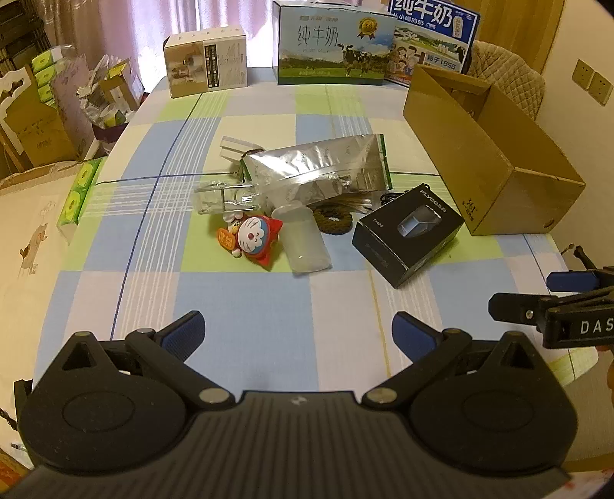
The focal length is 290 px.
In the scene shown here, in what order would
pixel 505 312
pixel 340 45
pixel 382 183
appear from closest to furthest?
pixel 505 312 → pixel 382 183 → pixel 340 45

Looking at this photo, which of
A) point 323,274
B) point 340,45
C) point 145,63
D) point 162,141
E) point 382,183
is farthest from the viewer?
point 145,63

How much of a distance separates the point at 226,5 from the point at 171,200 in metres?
1.365

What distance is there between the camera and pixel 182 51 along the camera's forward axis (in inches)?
18.49

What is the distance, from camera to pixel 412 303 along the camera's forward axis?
300mm

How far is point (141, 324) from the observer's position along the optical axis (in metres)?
0.267

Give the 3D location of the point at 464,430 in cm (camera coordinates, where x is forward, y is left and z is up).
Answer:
(4.3, -3.4, -3.9)

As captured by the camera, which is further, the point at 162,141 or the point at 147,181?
the point at 162,141

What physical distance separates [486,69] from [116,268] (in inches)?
40.36

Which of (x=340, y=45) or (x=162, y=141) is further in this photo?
(x=340, y=45)

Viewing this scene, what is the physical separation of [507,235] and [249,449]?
475 mm

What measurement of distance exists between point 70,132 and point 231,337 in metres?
1.134

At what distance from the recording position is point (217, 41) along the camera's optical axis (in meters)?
0.475

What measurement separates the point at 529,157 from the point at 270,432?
0.614 meters

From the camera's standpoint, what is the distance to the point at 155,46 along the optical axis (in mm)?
1156

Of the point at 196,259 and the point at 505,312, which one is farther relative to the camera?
the point at 196,259

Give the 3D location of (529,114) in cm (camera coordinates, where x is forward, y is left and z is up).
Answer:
(70.9, -84.2, 47.3)

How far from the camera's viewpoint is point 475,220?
35.2 centimetres

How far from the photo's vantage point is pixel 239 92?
0.572 metres

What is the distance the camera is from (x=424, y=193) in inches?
13.57

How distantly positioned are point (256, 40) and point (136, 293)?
1510 mm

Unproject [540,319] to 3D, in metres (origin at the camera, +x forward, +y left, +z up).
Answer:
(0.118, -0.140, -0.043)

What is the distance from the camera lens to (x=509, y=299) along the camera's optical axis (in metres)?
0.145
